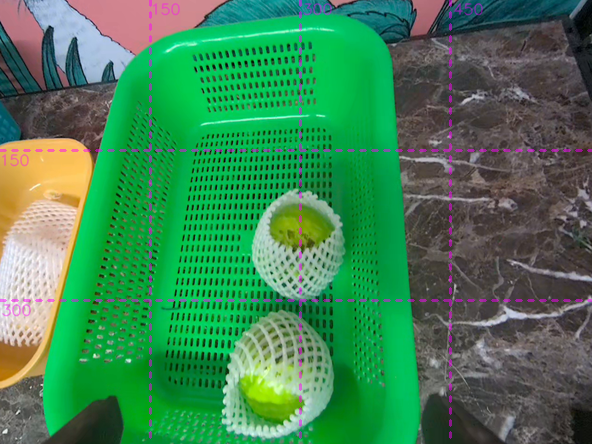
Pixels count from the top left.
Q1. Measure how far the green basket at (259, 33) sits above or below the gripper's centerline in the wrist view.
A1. 11.9 cm up

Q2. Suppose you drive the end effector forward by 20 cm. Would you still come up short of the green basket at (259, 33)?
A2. Yes

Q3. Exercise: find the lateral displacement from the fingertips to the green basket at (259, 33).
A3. 1.0 cm left

